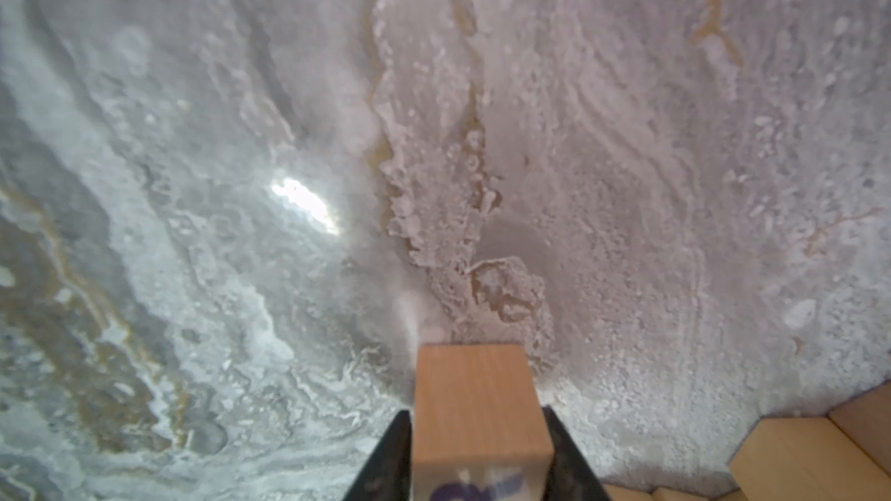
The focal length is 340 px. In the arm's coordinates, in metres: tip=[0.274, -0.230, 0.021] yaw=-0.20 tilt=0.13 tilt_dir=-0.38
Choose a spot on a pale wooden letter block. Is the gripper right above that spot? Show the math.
Pale wooden letter block: at (476, 396)
Where the gripper would land: (476, 425)
Gap right in the image ≈ -0.001 m
Gap up in the image ≈ 0.017 m
Image right, in the arm's axes = (cos(yaw), sin(yaw)) = (cos(-0.20), sin(-0.20)) = (0.980, -0.199)
Image up, in the arm's axes = (-sin(yaw), cos(yaw)) = (0.199, 0.980)
Move = gap right × image right + gap up × image up = -0.001 × (0.980, -0.199) + 0.017 × (0.199, 0.980) = (0.002, 0.017) m
New position = tip + move = (0.274, -0.230) + (0.002, 0.017) = (0.276, -0.213) m
Length of the move = √(0.002² + 0.017²) = 0.017 m
Lined up (within 0.02 m)? 0.017 < 0.02, so yes
